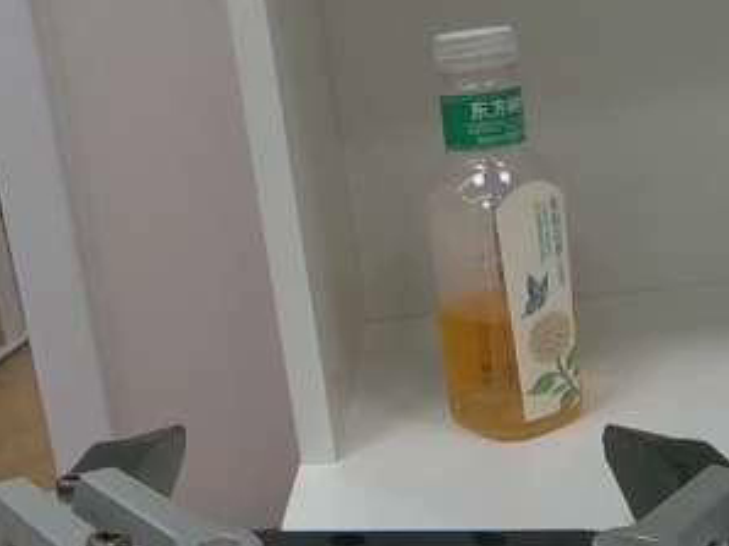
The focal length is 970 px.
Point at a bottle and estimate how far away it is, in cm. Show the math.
Pixel: (500, 219)
Opposite edges: (478, 31), (519, 438)
Span in the image = √((519 − 478)² + (438 − 31)²) = 409 px
Physical span ≈ 20.1 cm
Distance from the camera = focal length × physical span / span in the image = 970 × 20.1 / 409 = 47.7 cm
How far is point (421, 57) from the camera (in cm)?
67.9
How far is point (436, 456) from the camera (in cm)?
48.2
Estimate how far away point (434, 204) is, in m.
0.485
